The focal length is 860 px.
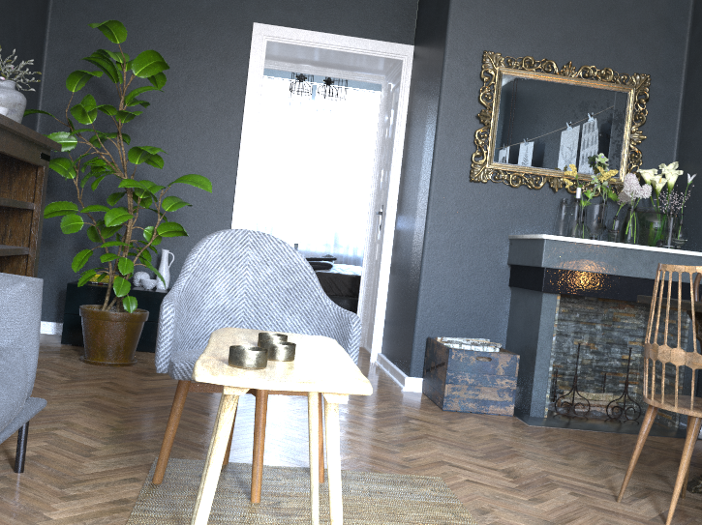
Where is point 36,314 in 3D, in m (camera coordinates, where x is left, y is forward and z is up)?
(0.93, 2.57, -0.15)

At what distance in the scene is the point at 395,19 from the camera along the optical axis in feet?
20.0

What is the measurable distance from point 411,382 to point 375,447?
156 centimetres

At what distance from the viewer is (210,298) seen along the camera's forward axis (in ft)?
9.36

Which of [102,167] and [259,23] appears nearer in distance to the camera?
[102,167]

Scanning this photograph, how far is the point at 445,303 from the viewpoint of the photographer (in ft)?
16.5

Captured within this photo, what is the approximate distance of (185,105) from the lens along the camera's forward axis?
594 centimetres

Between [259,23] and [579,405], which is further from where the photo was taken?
[259,23]

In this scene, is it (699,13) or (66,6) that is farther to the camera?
(66,6)

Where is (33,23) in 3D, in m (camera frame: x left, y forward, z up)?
(2.02, 5.50, 1.52)

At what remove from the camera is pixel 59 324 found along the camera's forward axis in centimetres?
586

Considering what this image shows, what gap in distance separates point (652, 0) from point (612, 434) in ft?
8.68

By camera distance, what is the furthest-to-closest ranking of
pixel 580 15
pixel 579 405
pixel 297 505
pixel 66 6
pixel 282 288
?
pixel 66 6, pixel 580 15, pixel 579 405, pixel 282 288, pixel 297 505

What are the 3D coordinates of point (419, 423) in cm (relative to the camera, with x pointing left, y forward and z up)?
(-32, 403, -76)

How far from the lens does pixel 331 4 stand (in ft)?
19.8

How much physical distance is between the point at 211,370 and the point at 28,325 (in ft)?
4.12

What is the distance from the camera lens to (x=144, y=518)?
7.59 feet

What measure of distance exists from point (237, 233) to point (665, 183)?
2.97 m

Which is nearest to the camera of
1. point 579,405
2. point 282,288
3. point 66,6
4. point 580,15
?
point 282,288

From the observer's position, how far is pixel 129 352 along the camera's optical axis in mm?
4827

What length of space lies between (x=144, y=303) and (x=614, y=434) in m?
2.92

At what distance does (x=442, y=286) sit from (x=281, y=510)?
2.70 metres

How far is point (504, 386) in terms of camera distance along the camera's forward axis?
4476 mm
